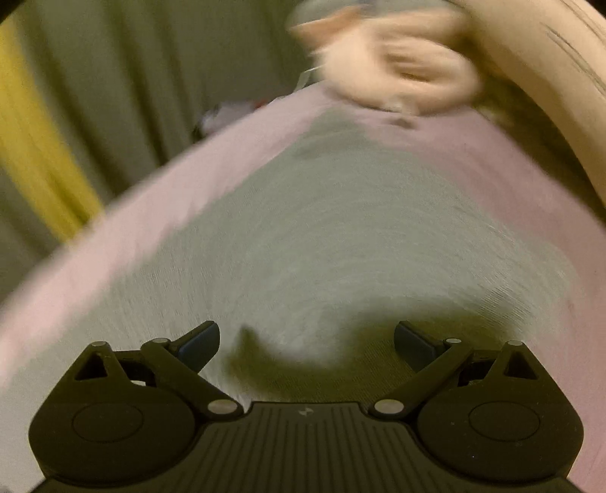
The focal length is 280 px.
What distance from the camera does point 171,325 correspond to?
180 millimetres

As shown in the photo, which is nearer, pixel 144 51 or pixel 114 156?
pixel 144 51

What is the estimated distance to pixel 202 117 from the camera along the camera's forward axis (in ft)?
3.483

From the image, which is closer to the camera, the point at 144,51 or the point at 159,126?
the point at 144,51

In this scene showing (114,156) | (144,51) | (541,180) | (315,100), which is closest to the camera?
(541,180)

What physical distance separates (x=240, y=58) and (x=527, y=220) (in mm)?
1254

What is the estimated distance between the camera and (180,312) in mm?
186

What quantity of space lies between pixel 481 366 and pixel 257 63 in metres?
1.360

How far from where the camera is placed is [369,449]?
4.4 cm

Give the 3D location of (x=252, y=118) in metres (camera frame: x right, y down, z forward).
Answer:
(-0.091, -0.227, 0.426)

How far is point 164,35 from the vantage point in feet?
2.424

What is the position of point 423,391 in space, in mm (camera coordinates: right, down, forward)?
(29, 35, 62)

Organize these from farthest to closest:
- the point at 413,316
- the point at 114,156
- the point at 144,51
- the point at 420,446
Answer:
the point at 114,156 → the point at 144,51 → the point at 413,316 → the point at 420,446

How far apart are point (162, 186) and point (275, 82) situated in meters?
1.096

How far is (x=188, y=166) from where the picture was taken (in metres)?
0.364

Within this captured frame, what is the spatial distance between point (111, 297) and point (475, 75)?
0.454 metres

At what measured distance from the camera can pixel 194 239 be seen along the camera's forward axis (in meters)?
0.229

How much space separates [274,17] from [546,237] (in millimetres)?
1357

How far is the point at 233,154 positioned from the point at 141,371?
1.062ft

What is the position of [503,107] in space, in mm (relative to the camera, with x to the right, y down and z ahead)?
(244, -184, 253)

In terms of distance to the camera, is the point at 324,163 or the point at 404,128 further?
the point at 404,128

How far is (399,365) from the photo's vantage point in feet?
0.456

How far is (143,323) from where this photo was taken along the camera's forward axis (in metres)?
0.186
